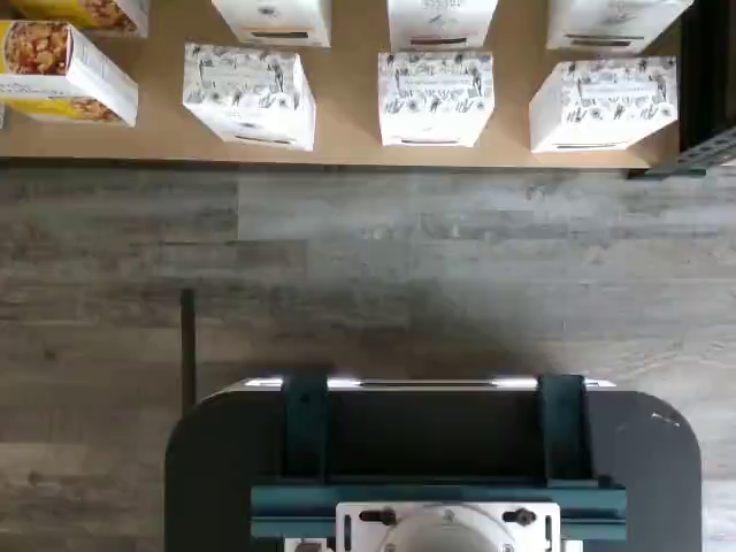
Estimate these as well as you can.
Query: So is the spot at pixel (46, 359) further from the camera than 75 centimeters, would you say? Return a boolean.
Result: true
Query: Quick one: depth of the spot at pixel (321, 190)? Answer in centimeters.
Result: Looks like 99.5 centimeters.
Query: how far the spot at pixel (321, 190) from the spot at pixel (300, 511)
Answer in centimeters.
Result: Roughly 52.2 centimeters in a straight line.
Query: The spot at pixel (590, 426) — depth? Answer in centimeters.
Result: Roughly 62.3 centimeters from the viewpoint.
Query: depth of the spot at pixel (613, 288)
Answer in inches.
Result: 38.5 inches or so.
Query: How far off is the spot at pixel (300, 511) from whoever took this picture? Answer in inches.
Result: The depth is 23.3 inches.
